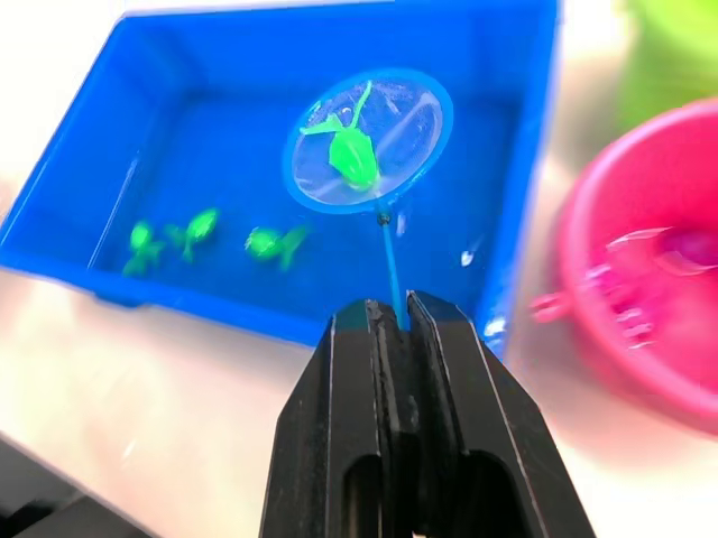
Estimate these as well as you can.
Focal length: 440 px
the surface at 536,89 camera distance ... 19.7 cm
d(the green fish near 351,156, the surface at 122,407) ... 22.7 cm
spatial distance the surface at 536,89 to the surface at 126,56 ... 28.7 cm
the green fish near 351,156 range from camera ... 18.4 cm
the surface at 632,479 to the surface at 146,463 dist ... 26.4 cm
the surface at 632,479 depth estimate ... 19.0 cm
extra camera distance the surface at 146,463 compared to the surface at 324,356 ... 19.8 cm
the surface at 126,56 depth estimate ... 31.7 cm
